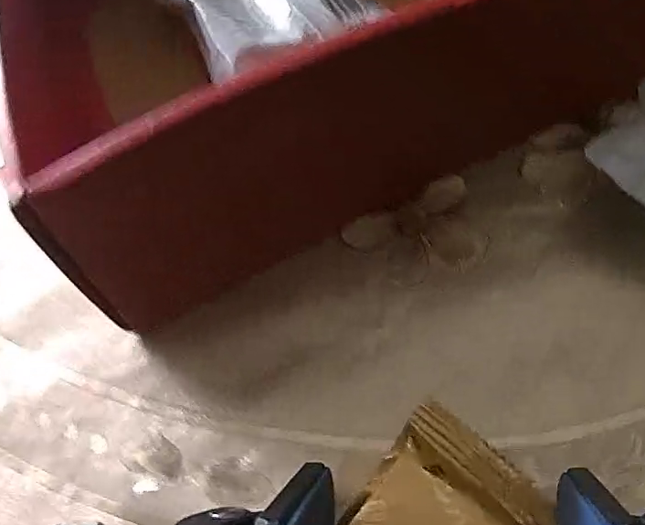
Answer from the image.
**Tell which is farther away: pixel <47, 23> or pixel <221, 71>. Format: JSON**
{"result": "pixel <47, 23>"}

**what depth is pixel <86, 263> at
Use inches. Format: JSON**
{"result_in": 6.2}

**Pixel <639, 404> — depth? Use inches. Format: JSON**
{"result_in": 6.3}

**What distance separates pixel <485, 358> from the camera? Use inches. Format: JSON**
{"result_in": 6.8}

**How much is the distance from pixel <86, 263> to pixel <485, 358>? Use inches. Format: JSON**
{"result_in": 4.1}

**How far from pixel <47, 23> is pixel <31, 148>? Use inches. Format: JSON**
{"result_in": 4.6}

